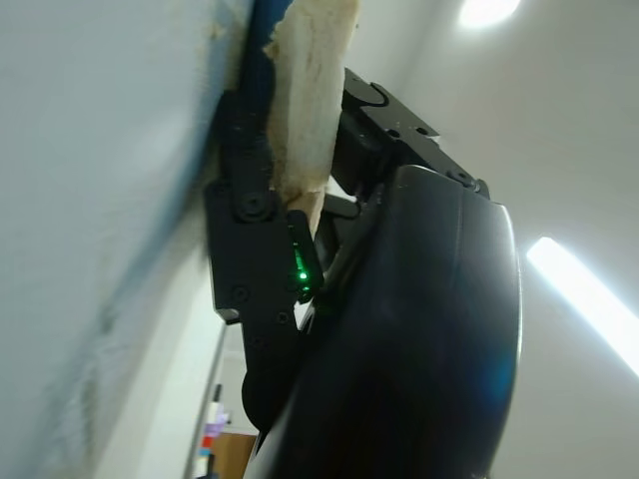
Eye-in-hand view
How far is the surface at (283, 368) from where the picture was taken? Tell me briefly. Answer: Roughly 72 mm.
